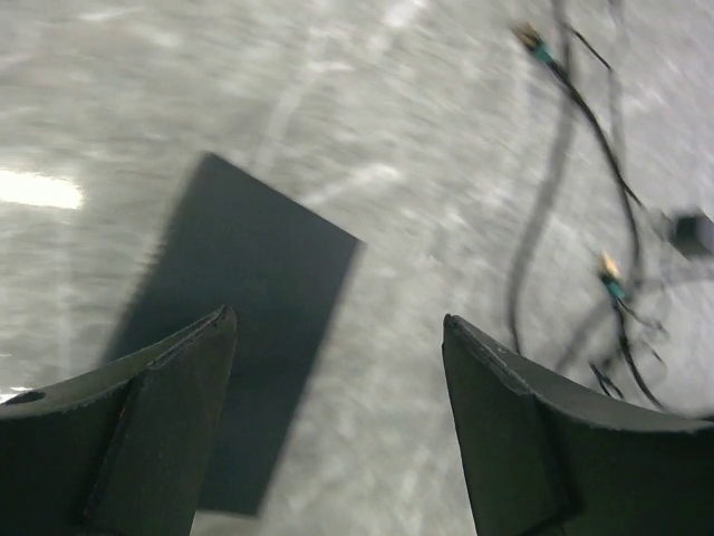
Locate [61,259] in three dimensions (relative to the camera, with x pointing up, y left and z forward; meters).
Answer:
(0.005, 0.132, 0.195)

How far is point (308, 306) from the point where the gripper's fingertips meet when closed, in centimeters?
9.0

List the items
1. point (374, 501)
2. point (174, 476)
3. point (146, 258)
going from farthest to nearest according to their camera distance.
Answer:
point (374, 501) → point (146, 258) → point (174, 476)

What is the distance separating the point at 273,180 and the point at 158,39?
8.9 centimetres

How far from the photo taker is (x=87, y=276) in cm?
20.1

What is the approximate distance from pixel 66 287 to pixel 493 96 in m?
0.330

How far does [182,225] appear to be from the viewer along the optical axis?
0.657 feet

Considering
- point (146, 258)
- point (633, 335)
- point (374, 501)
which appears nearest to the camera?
point (146, 258)

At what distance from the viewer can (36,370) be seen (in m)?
0.190

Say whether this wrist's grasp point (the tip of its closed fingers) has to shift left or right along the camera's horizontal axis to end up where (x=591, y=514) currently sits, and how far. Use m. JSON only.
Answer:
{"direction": "right", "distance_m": 0.039}

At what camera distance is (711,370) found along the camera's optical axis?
63.7 centimetres

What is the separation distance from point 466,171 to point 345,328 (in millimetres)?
160

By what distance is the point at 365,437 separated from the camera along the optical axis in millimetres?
290

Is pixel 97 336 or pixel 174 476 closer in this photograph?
pixel 174 476

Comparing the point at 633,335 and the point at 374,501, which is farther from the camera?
the point at 633,335

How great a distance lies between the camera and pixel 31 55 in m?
0.188

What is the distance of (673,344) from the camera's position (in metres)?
0.561

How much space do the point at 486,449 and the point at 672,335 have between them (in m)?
0.596

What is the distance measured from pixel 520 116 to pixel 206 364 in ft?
1.160

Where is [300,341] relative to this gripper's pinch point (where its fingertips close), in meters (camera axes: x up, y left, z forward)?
(-0.020, 0.024, 0.086)

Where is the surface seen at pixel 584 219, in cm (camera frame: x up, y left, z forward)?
(5.2, -23.0, 43.6)

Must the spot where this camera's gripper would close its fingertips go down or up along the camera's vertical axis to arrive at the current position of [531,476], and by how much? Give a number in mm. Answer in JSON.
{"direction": "down", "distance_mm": 18}

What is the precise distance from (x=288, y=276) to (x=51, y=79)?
13.8 cm

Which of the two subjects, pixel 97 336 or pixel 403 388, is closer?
pixel 97 336

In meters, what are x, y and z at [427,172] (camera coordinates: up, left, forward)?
(0.071, -0.053, 0.317)

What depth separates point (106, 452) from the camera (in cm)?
7.5

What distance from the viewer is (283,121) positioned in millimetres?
254
